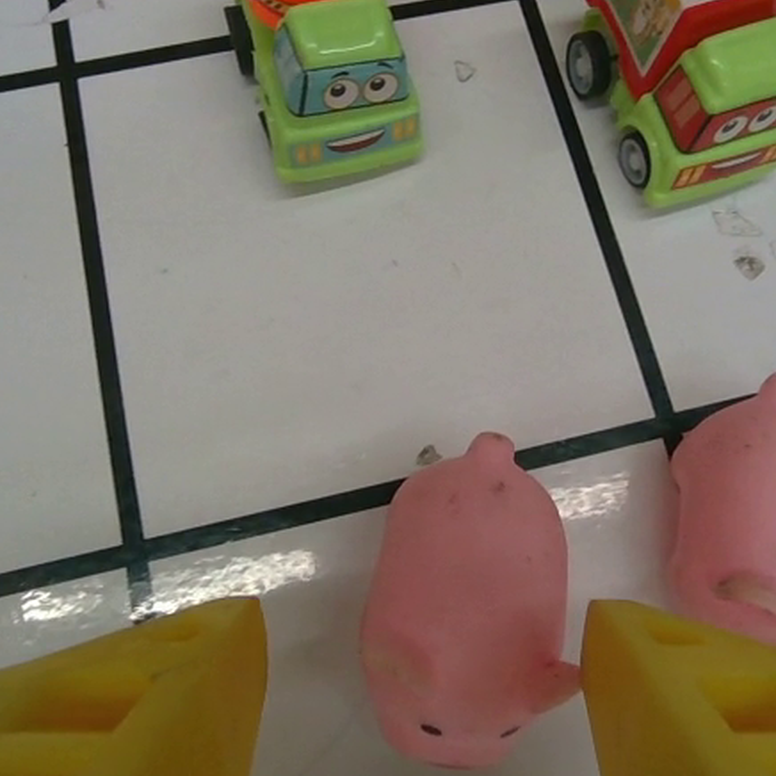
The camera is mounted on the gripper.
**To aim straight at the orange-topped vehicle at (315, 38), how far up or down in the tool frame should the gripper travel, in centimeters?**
7.1cm up

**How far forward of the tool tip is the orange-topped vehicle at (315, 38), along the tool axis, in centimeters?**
~6.0cm

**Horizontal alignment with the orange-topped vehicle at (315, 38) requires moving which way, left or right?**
Left

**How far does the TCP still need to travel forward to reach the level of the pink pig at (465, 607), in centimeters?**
~0.6cm

